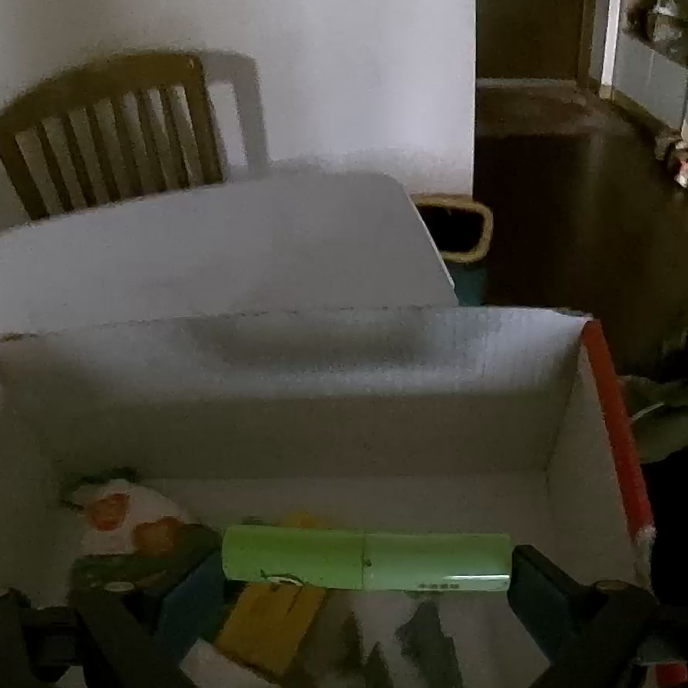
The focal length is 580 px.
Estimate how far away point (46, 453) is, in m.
0.281
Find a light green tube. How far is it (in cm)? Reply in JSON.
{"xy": [367, 560], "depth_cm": 13.0}
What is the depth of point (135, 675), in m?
0.065
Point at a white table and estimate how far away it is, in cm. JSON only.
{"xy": [140, 268], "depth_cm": 43.1}
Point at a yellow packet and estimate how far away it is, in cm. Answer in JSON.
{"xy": [271, 621], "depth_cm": 21.8}
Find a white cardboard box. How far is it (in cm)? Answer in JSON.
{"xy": [294, 398], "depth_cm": 25.3}
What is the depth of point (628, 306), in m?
1.462
